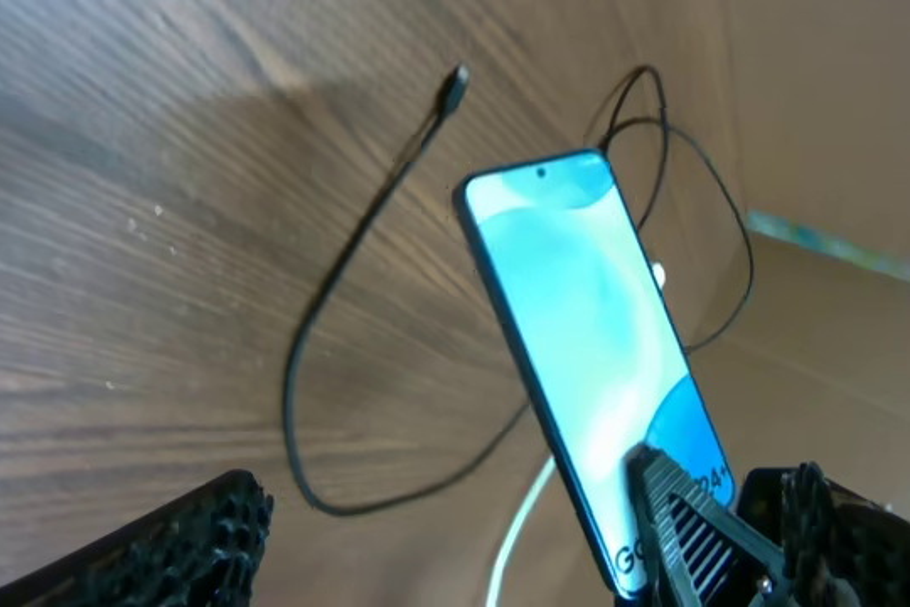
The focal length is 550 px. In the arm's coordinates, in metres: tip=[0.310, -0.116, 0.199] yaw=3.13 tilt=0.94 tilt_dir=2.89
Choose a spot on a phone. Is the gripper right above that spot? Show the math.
Phone: pixel (560, 258)
Going straight down, the gripper lands at: (66, 179)
Error right in the image ≈ 0.099 m
Error up in the image ≈ -0.025 m
Image right, in the arm's axes = (cos(yaw), sin(yaw)) = (cos(3.13), sin(3.13)) = (-1.000, 0.012)
Image up, in the arm's axes = (-sin(yaw), cos(yaw)) = (-0.012, -1.000)
Move = error right × image right + error up × image up = 0.099 × (-1.000, 0.012) + (-0.025) × (-0.012, -1.000) = (-0.099, 0.026) m
Goal = tip + move = (0.310, -0.116) + (-0.099, 0.026) = (0.211, -0.090) m
Distance to move = √((-0.099)² + 0.026²) = 0.102 m
Lined up (within 0.02 m)? 0.102 ≥ 0.02, so no
